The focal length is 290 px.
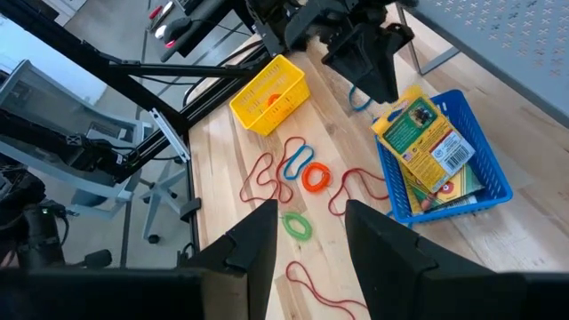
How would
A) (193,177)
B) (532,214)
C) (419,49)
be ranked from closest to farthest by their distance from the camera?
(532,214) → (419,49) → (193,177)

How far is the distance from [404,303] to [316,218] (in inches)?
15.27

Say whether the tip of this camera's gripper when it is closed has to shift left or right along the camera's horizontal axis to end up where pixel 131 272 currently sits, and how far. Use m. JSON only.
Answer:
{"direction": "left", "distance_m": 0.029}

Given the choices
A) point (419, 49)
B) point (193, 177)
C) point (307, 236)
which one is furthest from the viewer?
point (193, 177)

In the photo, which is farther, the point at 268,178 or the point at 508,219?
the point at 268,178

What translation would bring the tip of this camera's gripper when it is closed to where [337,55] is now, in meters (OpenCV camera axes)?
(0.045, -0.131, 0.196)

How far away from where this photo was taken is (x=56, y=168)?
1.263 m

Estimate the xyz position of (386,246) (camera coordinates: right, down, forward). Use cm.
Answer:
(2.5, 2.1, 7.0)

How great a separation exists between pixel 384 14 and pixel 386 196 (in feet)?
0.755

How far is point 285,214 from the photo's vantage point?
48.0 cm

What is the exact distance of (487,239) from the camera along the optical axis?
0.318 m

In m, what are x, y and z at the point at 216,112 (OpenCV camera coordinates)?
(-0.176, -0.126, 0.743)

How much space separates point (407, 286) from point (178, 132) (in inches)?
30.36

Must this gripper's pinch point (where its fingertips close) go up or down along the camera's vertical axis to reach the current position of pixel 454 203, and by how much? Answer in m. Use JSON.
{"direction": "down", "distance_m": 0.031}

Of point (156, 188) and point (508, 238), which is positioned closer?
point (508, 238)

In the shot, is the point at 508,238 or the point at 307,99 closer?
the point at 508,238

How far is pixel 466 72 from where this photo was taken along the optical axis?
1.387ft

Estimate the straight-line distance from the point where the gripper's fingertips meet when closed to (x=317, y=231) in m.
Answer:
0.339

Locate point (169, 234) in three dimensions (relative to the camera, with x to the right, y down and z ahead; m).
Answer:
(-0.753, 0.476, 1.875)

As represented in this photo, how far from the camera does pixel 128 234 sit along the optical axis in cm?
215.7

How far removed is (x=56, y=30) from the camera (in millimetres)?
538

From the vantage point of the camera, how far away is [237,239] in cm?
7.2

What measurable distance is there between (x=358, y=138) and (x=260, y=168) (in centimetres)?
19.9

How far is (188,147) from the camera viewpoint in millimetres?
738

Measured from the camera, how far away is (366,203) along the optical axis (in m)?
0.414

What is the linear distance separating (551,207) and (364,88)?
0.233 metres

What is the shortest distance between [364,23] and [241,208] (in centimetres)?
37.8
